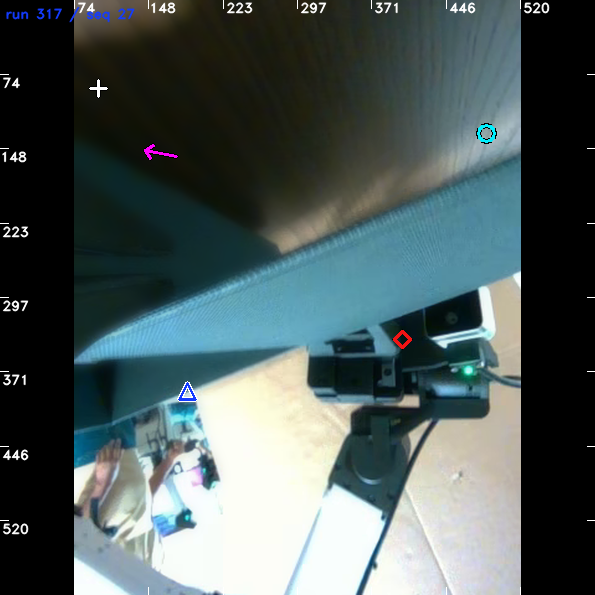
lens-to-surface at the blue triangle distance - 308 mm.
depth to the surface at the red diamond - 312 mm.
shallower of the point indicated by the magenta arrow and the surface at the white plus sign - The surface at the white plus sign.
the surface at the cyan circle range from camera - 281 mm.
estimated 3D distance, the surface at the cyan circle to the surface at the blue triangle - 290 mm.
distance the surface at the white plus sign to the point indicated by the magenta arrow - 38 mm.
